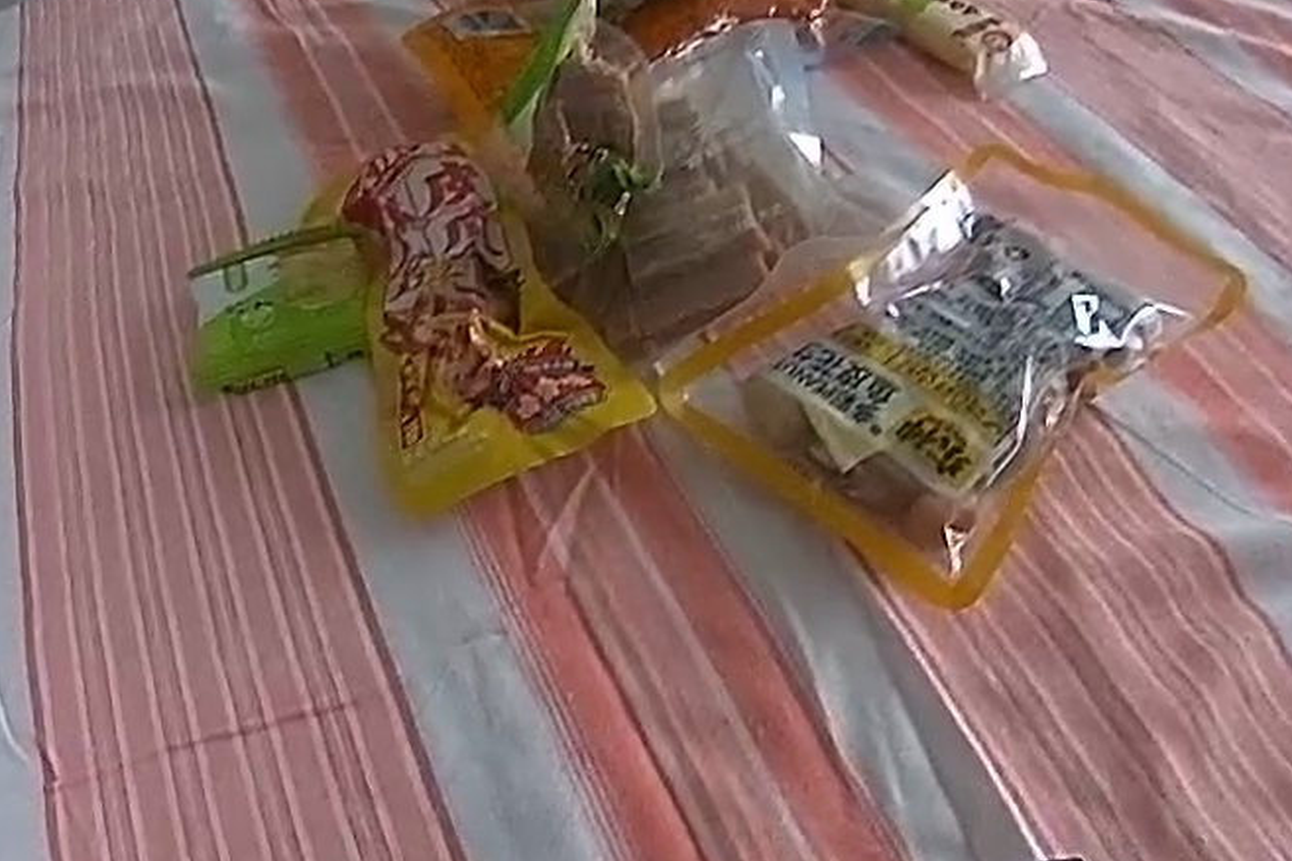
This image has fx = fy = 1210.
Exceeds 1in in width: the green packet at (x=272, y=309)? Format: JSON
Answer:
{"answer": true}
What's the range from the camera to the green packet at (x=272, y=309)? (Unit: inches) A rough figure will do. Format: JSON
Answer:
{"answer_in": 13}
